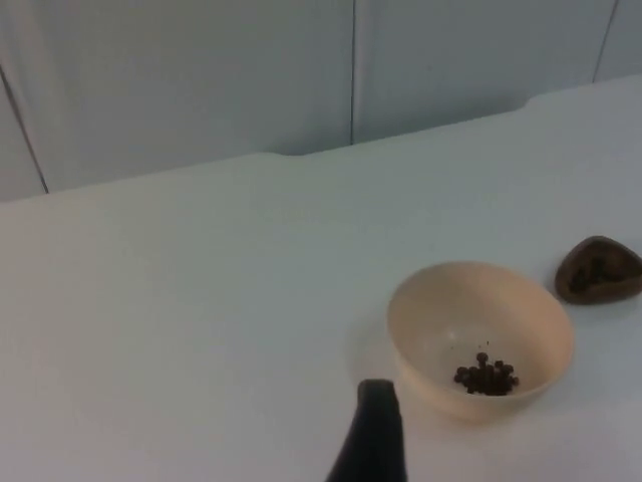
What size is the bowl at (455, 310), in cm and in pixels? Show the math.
True span ≈ 14.7 cm
Opposite edges: (397, 361), (565, 312)
Span in pixels = √((565 − 397)² + (361 − 312)²) = 175 px
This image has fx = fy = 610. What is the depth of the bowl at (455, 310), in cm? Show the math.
Distance from the camera = focal length × true span ÷ span in pixels = 610 × 14.7 ÷ 175 = 51.2 cm
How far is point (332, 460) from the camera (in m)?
0.48
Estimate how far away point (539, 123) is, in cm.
86.8
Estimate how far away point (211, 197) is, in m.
0.74
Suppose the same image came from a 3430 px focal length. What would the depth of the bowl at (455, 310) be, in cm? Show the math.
Distance from the camera = focal length × true span ÷ span in pixels = 3430 × 14.7 ÷ 175 = 288.1 cm
